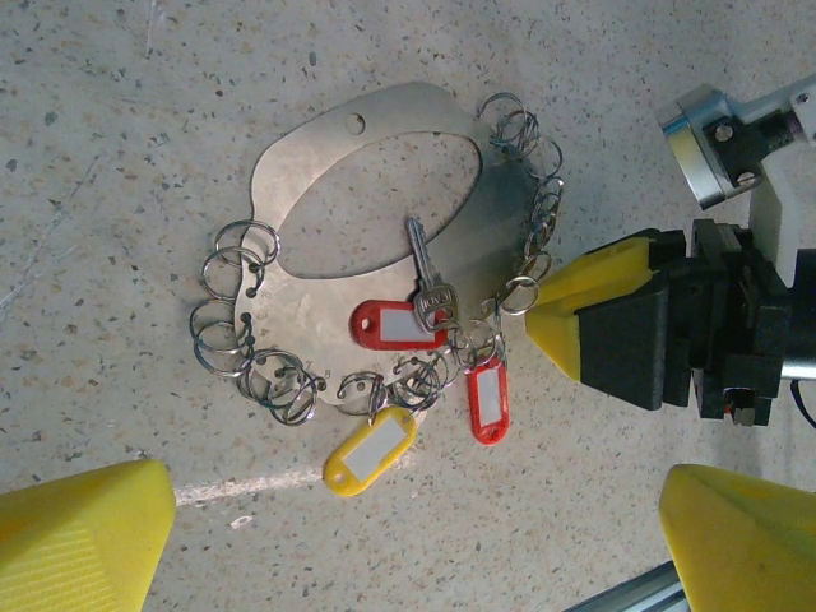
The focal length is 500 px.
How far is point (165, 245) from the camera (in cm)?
17.7
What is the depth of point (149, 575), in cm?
8.8
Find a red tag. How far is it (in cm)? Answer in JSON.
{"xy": [393, 325], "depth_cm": 22.1}
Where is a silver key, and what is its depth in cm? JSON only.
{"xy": [435, 300], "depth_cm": 23.4}
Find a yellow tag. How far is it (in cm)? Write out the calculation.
Position in the image: (371, 449)
Edge pixels: (330, 489), (410, 413)
Size in the image = √((410 − 330)² + (489 − 413)²) = 110 px
Real size ≈ 5.0 cm
Distance = focal length × real size / size in the image = 500 × 5.0 / 110 = 22.7 cm
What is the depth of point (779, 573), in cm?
6.5
